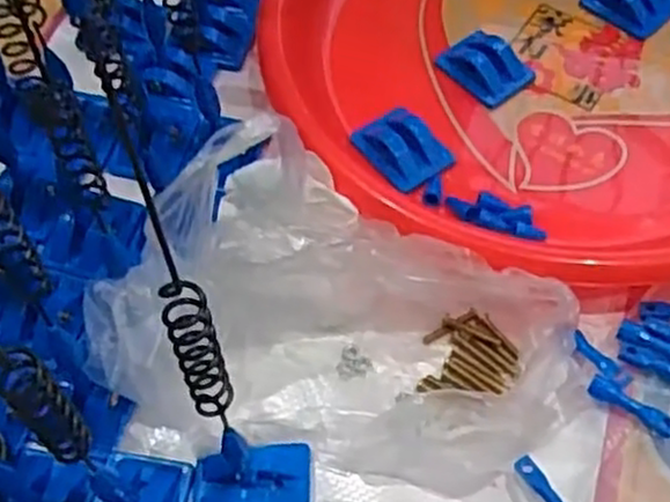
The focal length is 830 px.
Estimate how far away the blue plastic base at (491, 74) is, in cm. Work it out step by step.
Edges: (459, 40), (510, 98)
Physical size ≈ 4.0 cm
Size in pixels = sqrt((510 - 459)^2 + (98 - 40)^2) = 77 px
Depth = focal length * physical size / size in pixels = 830 * 4.0 / 77 = 43.1 cm
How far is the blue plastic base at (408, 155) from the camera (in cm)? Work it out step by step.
Edges: (374, 120), (429, 182)
Physical size ≈ 4.0 cm
Size in pixels = sqrt((429 - 374)^2 + (182 - 120)^2) = 83 px
Depth = focal length * physical size / size in pixels = 830 * 4.0 / 83 = 40.0 cm
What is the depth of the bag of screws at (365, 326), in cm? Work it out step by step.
Edges: (86, 311), (578, 311)
Physical size ≈ 19.0 cm
Size in pixels = 578 - 86 = 492 px
Depth = focal length * physical size / size in pixels = 830 * 19.0 / 492 = 32.1 cm
